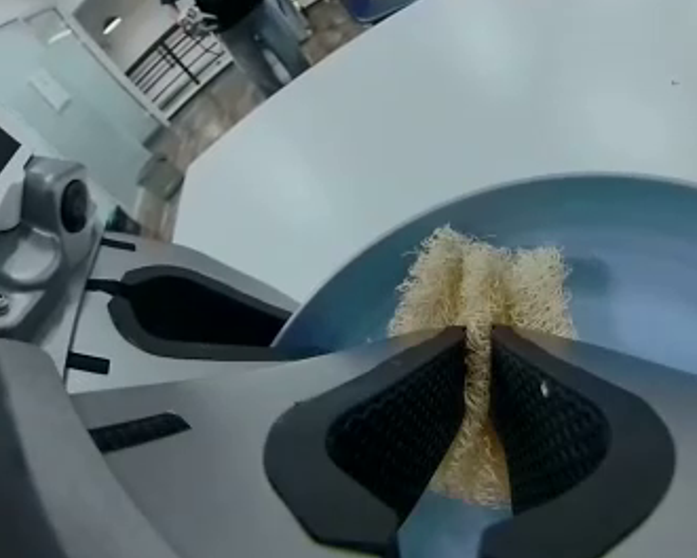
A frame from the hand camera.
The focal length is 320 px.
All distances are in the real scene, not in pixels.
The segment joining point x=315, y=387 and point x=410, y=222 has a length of 3.1 inches.
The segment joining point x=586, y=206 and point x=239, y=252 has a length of 9.5 inches.
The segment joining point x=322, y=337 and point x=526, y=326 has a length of 3.4 inches.
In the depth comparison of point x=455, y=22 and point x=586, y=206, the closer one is point x=586, y=206.
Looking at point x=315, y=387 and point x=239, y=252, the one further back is point x=239, y=252.
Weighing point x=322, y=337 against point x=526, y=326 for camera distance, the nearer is point x=526, y=326.
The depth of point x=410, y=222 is 5.2 inches.
